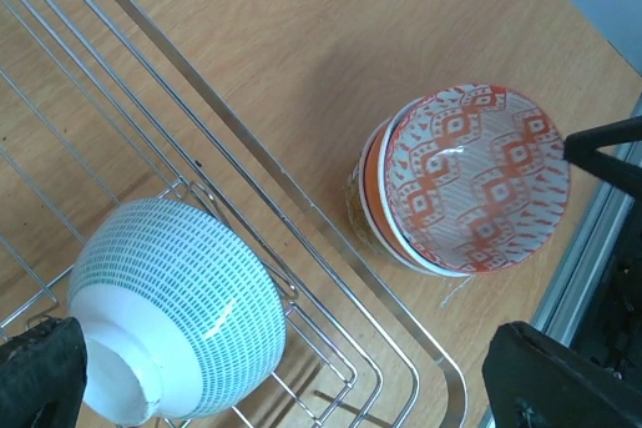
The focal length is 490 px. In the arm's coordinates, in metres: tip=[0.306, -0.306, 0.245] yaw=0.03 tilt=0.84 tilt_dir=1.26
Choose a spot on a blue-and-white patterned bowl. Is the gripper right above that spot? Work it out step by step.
Blue-and-white patterned bowl: at (176, 306)
Where the gripper would land: (186, 343)
Offset right in the image ≈ -0.006 m
Offset up in the image ≈ 0.014 m
Image right, in the arm's axes = (cos(yaw), sin(yaw)) = (cos(0.03), sin(0.03)) = (1.000, 0.030)
Image up, in the arm's axes = (-sin(yaw), cos(yaw)) = (-0.030, 1.000)
Move = offset right × image right + offset up × image up = -0.006 × (1.000, 0.030) + 0.014 × (-0.030, 1.000) = (-0.006, 0.014) m
New position = tip + move = (0.306, -0.306) + (-0.006, 0.014) = (0.300, -0.292) m
Length of the move = √((-0.006)² + 0.014²) = 0.015 m
Lined up (within 0.02 m)? 0.015 < 0.02, so yes
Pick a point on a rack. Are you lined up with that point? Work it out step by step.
Rack: at (18, 44)
Where the gripper would land: (186, 343)
Offset right in the image ≈ -0.108 m
Offset up in the image ≈ 0.187 m
Image right, in the arm's axes = (cos(yaw), sin(yaw)) = (cos(0.03), sin(0.03)) = (1.000, 0.030)
Image up, in the arm's axes = (-sin(yaw), cos(yaw)) = (-0.030, 1.000)
Move = offset right × image right + offset up × image up = -0.108 × (1.000, 0.030) + 0.187 × (-0.030, 1.000) = (-0.114, 0.184) m
New position = tip + move = (0.306, -0.306) + (-0.114, 0.184) = (0.192, -0.122) m
Length of the move = √((-0.114)² + 0.184²) = 0.216 m
Lined up (within 0.02 m)? 0.216 ≥ 0.02, so no
